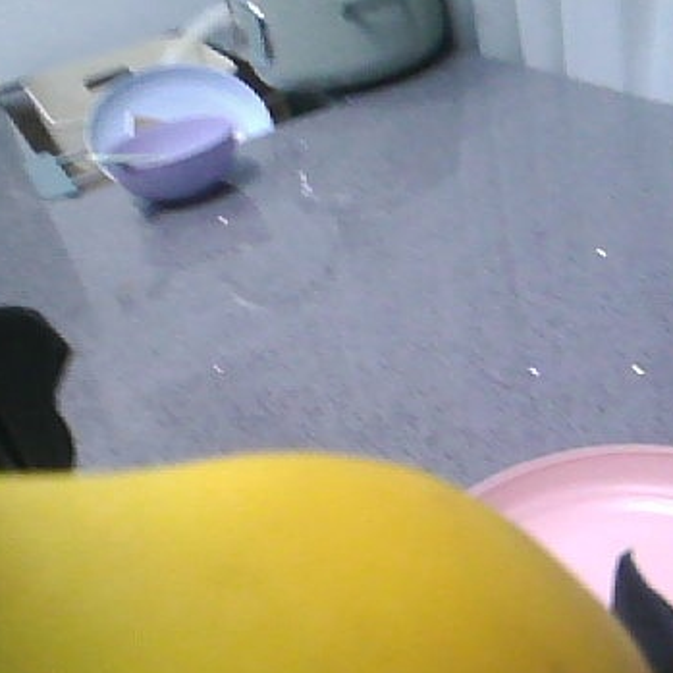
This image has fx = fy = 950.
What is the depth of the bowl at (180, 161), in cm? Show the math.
True size ≈ 12.4 cm
Opposite edges: (106, 170), (234, 152)
Apparent size = √((234 − 106)² + (170 − 152)²) = 129 px
Distance from the camera = focal length × true size ÷ apparent size = 950 × 12.4 ÷ 129 = 91.3 cm
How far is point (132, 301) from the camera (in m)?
0.77
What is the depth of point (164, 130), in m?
1.02
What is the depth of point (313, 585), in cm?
6.4
